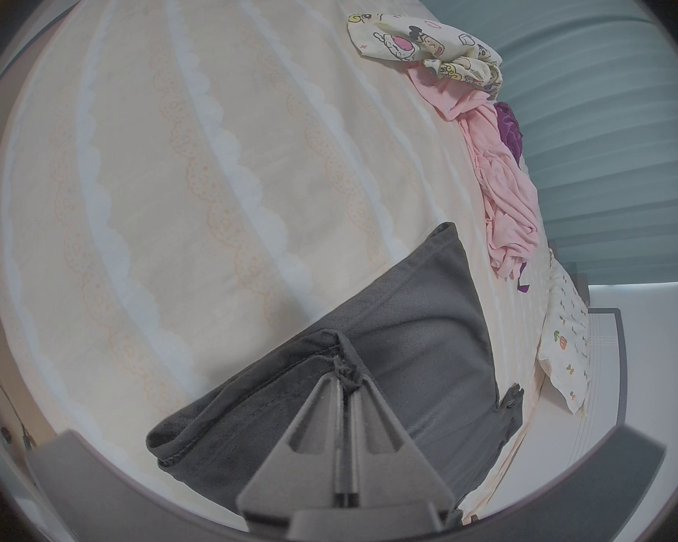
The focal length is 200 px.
The picture puts the spot at pixel column 426, row 290 at a depth of 15.1 centimeters.
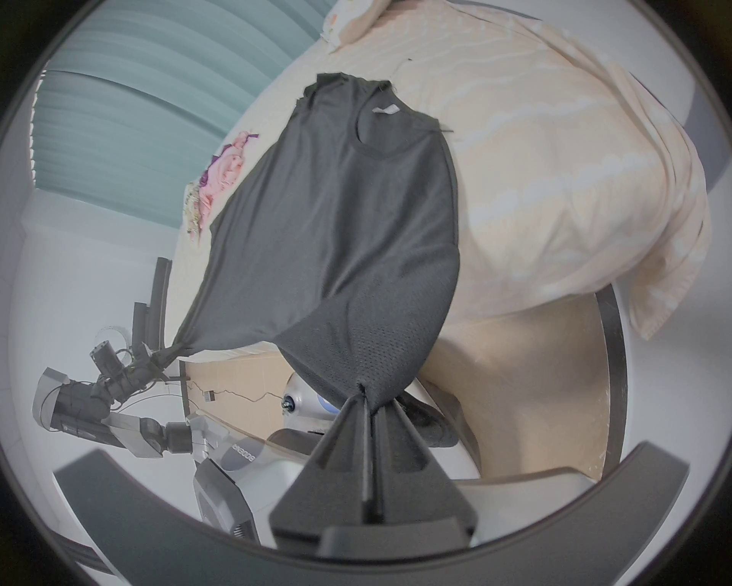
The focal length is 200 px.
The picture puts the spot at pixel column 216, row 178 at a depth of 50.5 centimeters.
